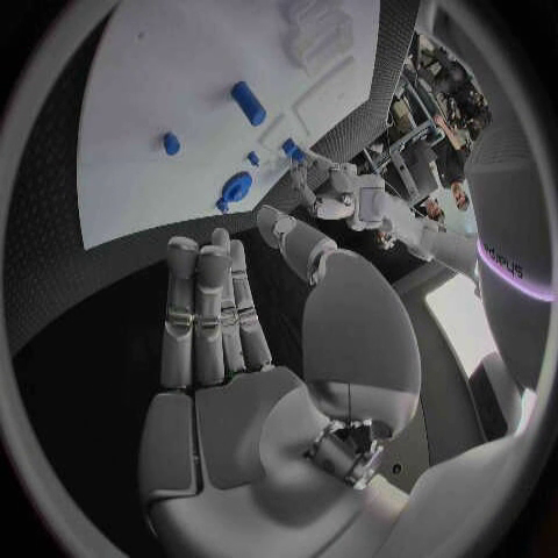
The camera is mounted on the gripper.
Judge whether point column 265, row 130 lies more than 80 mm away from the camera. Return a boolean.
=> True
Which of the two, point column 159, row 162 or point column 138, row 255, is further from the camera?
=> point column 138, row 255
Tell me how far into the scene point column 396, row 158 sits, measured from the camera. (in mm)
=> 768
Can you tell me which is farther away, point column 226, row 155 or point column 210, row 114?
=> point column 226, row 155
